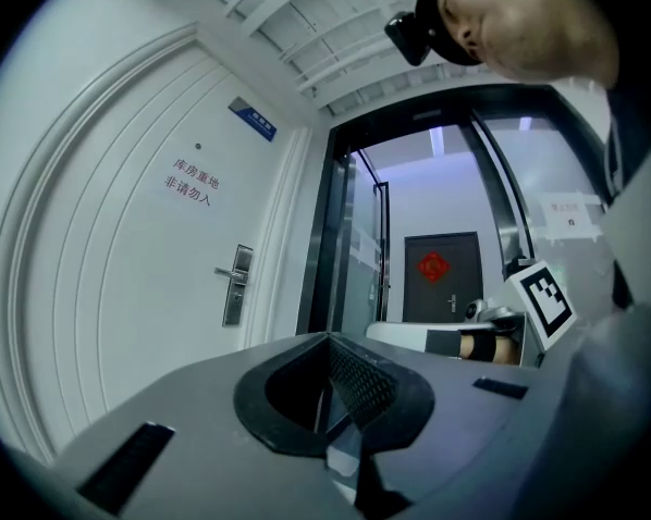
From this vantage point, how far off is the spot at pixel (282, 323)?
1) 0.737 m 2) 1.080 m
1) 0.737 m
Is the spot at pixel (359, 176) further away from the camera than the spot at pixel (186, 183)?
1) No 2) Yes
2) Yes
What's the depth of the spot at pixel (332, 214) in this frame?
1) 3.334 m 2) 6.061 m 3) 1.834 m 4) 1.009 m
4) 1.009 m
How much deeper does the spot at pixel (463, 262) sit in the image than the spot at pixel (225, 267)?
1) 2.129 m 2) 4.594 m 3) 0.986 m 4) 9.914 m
1) 2.129 m
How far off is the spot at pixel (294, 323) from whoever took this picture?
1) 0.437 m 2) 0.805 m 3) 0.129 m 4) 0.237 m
2) 0.805 m
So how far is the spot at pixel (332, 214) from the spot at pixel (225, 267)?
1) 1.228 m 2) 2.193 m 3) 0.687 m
3) 0.687 m
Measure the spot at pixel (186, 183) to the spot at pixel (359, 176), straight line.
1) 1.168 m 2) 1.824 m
1) 1.168 m
